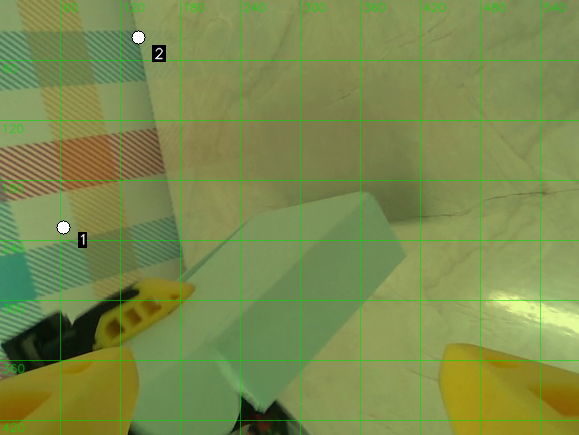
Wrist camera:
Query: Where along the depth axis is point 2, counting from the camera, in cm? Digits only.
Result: 62.4
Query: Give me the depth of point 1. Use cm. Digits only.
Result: 66.6
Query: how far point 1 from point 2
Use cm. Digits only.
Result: 35.0
